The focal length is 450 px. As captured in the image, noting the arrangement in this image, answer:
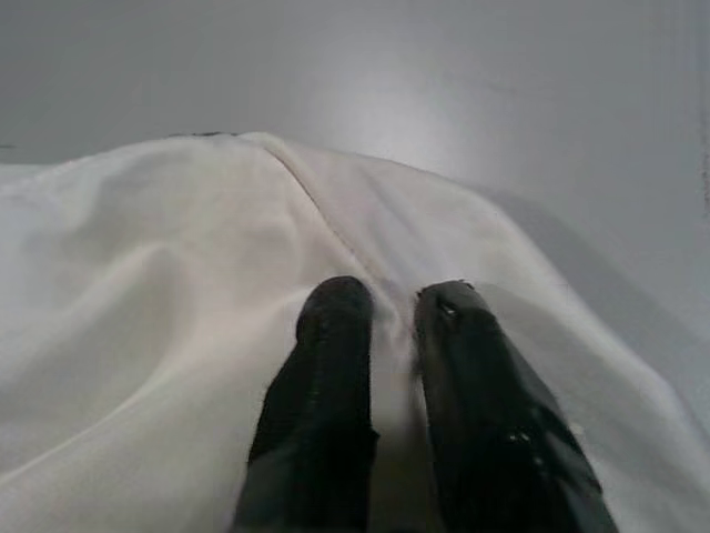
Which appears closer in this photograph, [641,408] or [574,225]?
[641,408]

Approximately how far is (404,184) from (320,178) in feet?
0.075

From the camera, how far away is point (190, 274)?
12.2 centimetres

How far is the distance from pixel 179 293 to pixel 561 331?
0.096 m

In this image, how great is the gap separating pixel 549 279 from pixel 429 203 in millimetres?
35

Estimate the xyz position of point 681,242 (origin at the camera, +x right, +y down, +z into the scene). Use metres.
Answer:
(0.084, -0.008, 0.114)

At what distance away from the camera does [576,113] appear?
0.469 ft

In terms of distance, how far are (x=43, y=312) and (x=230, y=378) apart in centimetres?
5.6

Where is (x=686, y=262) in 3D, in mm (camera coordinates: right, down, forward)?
(83, -2, 111)

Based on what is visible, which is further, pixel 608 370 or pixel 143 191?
pixel 143 191

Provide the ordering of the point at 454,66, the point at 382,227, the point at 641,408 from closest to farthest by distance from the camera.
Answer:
the point at 641,408, the point at 382,227, the point at 454,66

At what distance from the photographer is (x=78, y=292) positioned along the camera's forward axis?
0.389 feet

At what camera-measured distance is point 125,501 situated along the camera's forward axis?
0.085 metres

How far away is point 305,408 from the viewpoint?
0.063 meters

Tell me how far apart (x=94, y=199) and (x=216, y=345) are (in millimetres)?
57

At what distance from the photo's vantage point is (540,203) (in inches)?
5.15

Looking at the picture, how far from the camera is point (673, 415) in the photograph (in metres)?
0.084

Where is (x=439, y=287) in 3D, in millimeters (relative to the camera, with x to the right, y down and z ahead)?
(18, 3, 95)

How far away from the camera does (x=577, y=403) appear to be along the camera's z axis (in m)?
0.093

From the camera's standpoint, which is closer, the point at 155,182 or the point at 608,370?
the point at 608,370

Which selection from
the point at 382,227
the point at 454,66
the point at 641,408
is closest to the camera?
the point at 641,408

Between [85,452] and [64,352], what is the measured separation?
0.093 ft

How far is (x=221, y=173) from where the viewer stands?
0.420 feet
